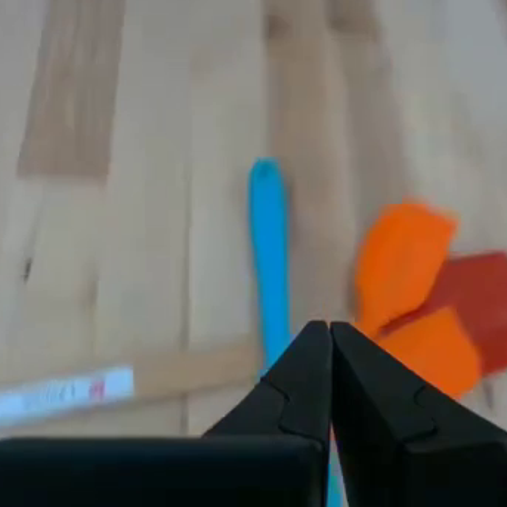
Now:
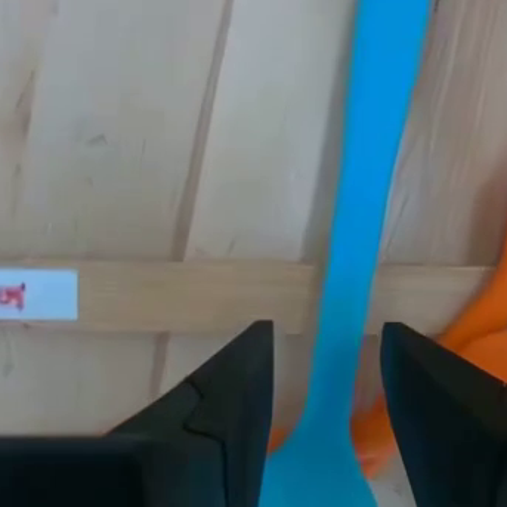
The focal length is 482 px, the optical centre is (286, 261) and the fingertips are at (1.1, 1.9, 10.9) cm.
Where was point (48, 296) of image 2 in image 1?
[116, 383]
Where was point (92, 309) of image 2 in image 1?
[142, 384]
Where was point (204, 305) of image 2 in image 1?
[205, 368]
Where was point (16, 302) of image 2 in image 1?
[100, 390]
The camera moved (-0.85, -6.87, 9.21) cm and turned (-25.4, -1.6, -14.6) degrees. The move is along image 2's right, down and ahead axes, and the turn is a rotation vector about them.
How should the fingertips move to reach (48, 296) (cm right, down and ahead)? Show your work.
In image 1: (116, 383)
Lens distortion: small
Corrected for the turn = (116, 383) rotated by (25.4, 1.6, 14.6) degrees = (132, 122)
Disparity in y = 122 - 296 = -174 px
Pixels from centre = 122 - 261 = -139 px
Depth = (focal length * move down - pixels from centre * move ahead) / disparity = (482 * (-6.87) - (-139) * 9.21) / (-174) = (-3311.34 - (-1280.19)) / (-174) = -2031.15 / (-174) = 11.7 cm
Right of the camera = (x - centre x) * depth / focal length = (48 - 286) * 11.7 / 482 = -5.8 cm
Down from the camera = (y - centre y) * depth / focal length = (296 - 261) * 11.7 / 482 = 0.8 cm
From the fingertips = (right, down, depth) - fingertips = (-5.8, 0.8, 11.7) - (1.1, 1.9, 10.9) = (-6.9, -1.1, 0.8) cm
If I closed now, would that point be between the fingertips? no
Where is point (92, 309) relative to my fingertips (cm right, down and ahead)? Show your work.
In image 1: (142, 384)
Lens distortion: small
Corrected for the turn = (142, 384) rotated by (25.4, 1.6, 14.6) degrees = (157, 130)
Disparity in y = 130 - 309 = -179 px
Pixels from centre = 130 - 261 = -131 px
Depth = (focal length * move down - pixels from centre * move ahead) / disparity = (482 * (-6.87) - (-131) * 9.21) / (-179) = (-3311.34 - (-1206.51)) / (-179) = -2104.83 / (-179) = 11.8 cm
Right of the camera = (x - centre x) * depth / focal length = (92 - 286) * 11.8 / 482 = -4.7 cm
Down from the camera = (y - centre y) * depth / focal length = (309 - 261) * 11.8 / 482 = 1.2 cm
From the fingertips = (right, down, depth) - fingertips = (-4.7, 1.2, 11.8) - (1.1, 1.9, 10.9) = (-5.8, -0.7, 0.9) cm
If I closed now, would that point be between the fingertips? no
